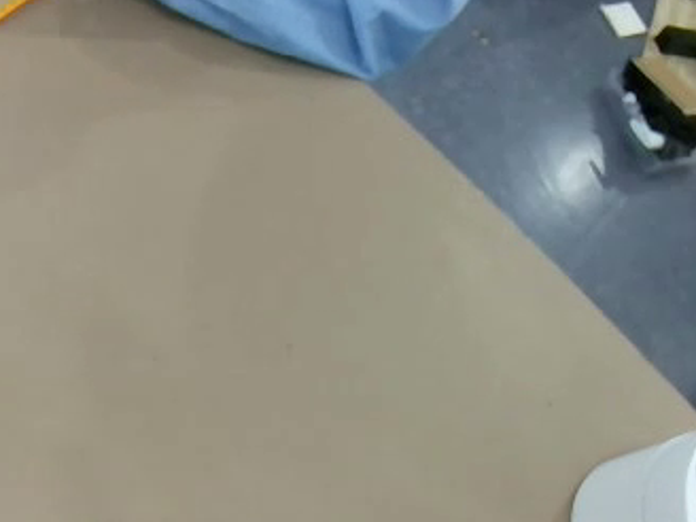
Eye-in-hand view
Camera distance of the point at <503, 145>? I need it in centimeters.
178.5 cm
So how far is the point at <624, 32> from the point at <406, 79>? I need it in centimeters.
76.7 cm
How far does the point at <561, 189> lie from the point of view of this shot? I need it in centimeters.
177.8 cm
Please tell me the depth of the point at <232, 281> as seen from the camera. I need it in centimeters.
52.5 cm
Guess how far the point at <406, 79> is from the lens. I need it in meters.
1.790 m
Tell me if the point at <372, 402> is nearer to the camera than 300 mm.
No
